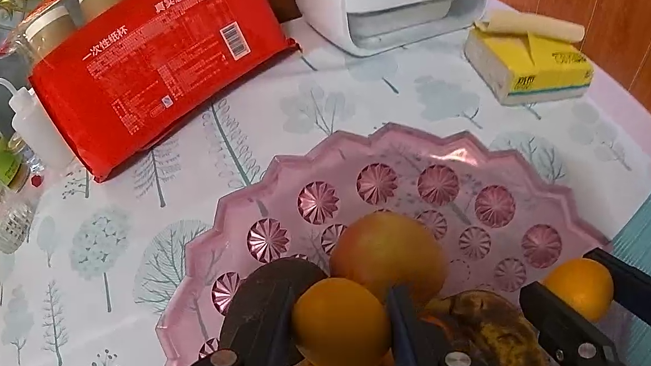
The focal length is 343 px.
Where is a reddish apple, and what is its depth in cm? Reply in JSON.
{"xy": [387, 257], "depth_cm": 17.8}
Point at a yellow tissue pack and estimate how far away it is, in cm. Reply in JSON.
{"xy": [531, 66], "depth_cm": 29.0}
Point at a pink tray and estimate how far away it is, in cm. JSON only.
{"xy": [531, 171], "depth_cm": 20.1}
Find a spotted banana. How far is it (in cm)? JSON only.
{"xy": [499, 332], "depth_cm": 17.5}
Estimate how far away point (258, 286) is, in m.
0.170
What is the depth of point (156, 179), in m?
0.322
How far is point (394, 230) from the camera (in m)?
0.182
